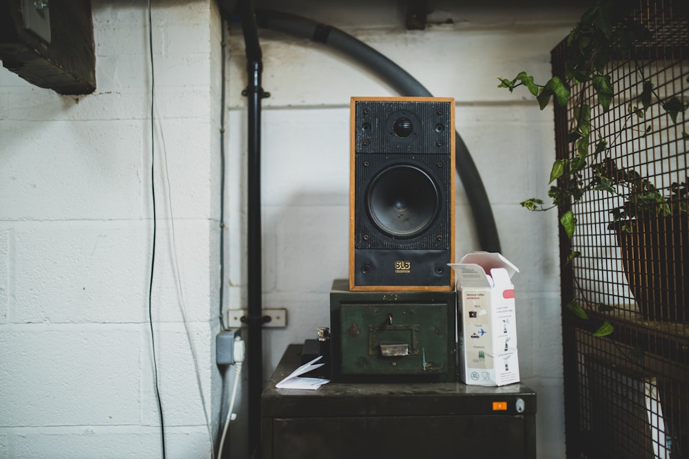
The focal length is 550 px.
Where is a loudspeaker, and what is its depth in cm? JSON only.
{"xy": [402, 193], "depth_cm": 104.8}
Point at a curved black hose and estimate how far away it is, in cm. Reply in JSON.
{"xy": [404, 90], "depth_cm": 134.5}
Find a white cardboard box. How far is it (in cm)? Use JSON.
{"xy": [486, 319], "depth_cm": 98.3}
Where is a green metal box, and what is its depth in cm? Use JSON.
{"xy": [392, 334], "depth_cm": 99.5}
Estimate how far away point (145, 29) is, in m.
1.242
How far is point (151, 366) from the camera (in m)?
1.206
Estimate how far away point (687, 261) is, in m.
0.943
